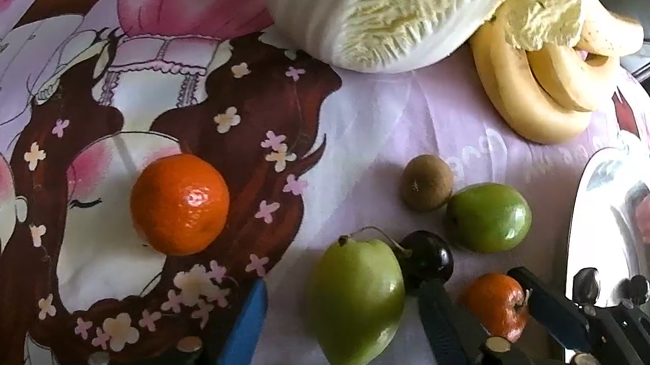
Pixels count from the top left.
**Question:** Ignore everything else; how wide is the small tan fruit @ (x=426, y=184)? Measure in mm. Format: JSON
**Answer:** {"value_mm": 26}

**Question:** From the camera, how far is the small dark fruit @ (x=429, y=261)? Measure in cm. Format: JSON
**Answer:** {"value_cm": 13.3}

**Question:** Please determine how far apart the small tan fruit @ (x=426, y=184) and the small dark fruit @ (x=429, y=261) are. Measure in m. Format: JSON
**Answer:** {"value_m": 0.035}

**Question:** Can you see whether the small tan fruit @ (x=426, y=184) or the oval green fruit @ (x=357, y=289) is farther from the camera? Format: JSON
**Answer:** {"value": "small tan fruit"}

